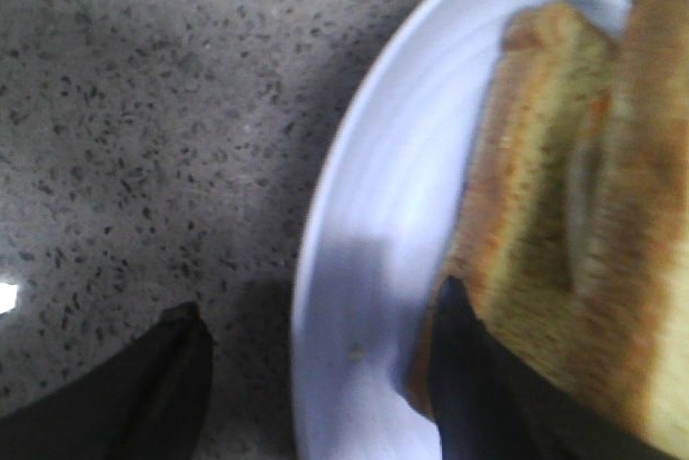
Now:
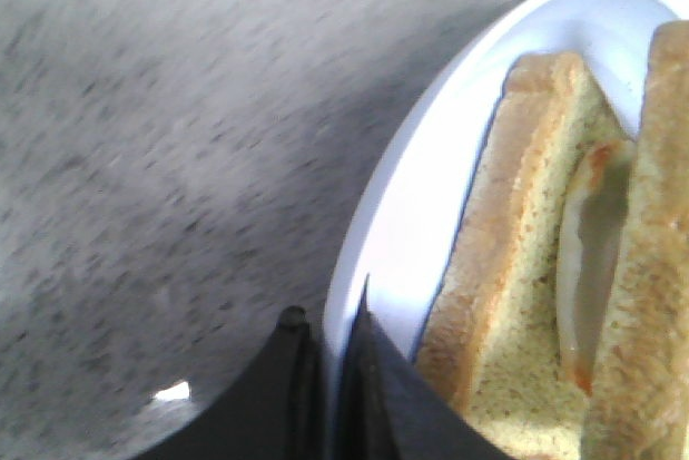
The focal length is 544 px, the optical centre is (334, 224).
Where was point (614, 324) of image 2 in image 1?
moved
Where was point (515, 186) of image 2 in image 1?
moved
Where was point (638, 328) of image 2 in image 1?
moved
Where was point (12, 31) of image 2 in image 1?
out of view
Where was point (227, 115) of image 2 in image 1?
[358, 2]
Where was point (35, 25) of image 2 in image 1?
out of view
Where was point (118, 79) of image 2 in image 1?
out of view
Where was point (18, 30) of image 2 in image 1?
out of view
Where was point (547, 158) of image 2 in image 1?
moved
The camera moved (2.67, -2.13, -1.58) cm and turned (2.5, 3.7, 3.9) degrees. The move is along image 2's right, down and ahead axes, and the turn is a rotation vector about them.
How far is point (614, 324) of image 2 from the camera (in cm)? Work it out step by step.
In image 1: it moved, so can't triangulate
Estimated depth ~ 12.9 cm
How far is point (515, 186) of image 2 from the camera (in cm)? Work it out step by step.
In image 1: it moved, so can't triangulate
Estimated depth ~ 15.2 cm
